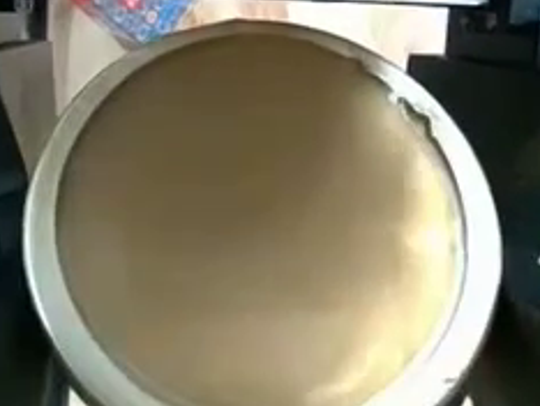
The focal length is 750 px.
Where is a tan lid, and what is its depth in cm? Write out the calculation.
Location: (259, 234)
Endpoints: (115, 89), (401, 374)
Size in the image = √((401 − 115)² + (374 − 89)²) = 404 px
Real size ≈ 5.0 cm
Distance = focal length × real size / size in the image = 750 × 5.0 / 404 = 9.3 cm
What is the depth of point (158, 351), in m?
0.09
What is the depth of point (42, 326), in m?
0.09
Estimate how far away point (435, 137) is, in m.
0.10
